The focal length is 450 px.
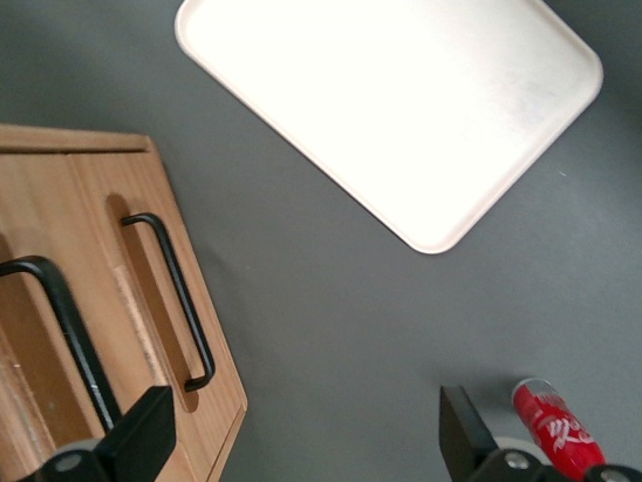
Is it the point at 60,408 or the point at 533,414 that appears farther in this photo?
the point at 533,414

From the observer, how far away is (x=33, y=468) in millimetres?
245

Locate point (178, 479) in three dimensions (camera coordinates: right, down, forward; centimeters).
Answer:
(-11.7, 19.7, 37.3)

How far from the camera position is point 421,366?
543 millimetres

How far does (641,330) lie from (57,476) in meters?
0.60

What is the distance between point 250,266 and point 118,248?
0.576ft

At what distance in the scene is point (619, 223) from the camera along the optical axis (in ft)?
1.60

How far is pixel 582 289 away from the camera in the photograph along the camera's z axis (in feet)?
1.67

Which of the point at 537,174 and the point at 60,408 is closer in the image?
the point at 60,408

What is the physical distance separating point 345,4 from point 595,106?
0.28 meters

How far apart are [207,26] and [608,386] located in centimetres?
61.6

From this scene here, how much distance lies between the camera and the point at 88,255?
0.34 meters

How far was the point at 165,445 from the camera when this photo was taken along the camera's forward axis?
0.14 metres

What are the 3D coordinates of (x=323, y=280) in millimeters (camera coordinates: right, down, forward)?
(4, 47, 528)

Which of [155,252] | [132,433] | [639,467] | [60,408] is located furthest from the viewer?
[639,467]

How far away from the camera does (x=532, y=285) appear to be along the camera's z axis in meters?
0.51

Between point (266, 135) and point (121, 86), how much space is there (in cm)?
16.8

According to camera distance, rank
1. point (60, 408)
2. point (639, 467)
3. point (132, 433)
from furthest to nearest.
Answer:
point (639, 467)
point (60, 408)
point (132, 433)

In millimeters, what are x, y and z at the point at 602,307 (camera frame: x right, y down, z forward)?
(325, 77, 511)

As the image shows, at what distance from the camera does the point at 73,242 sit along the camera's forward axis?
327 mm

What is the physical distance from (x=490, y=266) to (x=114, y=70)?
470 mm

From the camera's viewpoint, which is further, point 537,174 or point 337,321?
point 337,321

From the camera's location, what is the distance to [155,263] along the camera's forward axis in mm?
425
